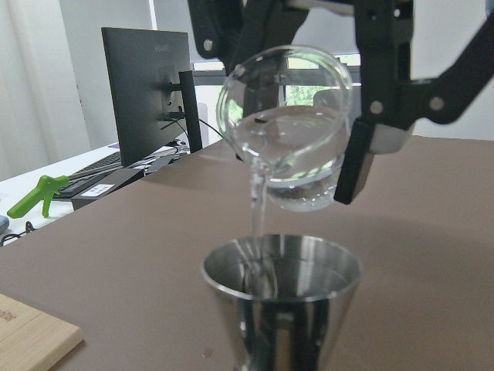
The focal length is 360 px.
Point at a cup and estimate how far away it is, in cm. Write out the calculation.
Location: (287, 331)
Opposite edges: (216, 302), (350, 302)
Apparent span = 350 - 216 = 134 px
Real span ~ 7.5 cm
Depth = focal length * real span / apparent span = 360 * 7.5 / 134 = 20.1 cm
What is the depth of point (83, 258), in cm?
55.4
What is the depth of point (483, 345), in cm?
35.5
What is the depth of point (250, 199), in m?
0.73
